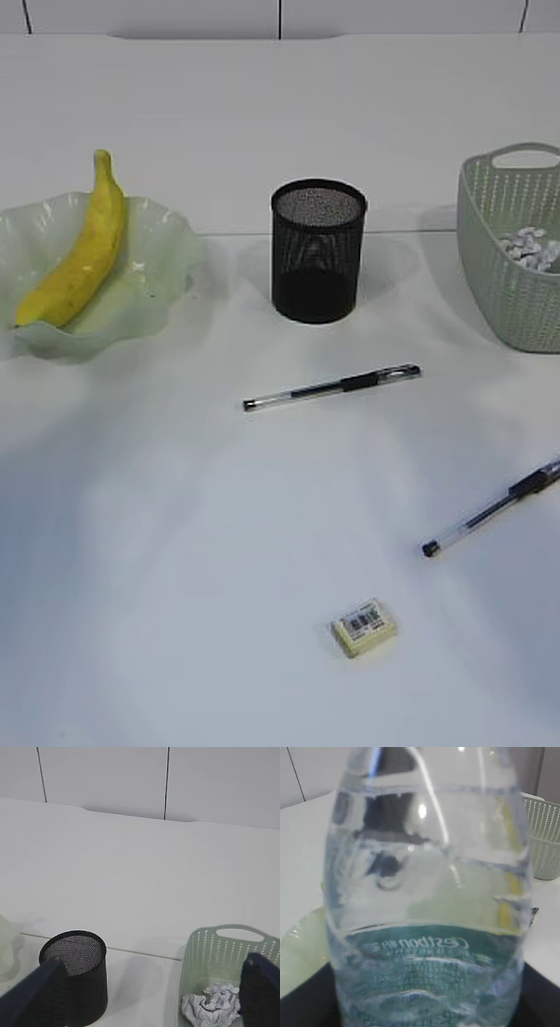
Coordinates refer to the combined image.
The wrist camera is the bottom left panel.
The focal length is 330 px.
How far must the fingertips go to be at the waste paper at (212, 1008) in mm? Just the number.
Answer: 339
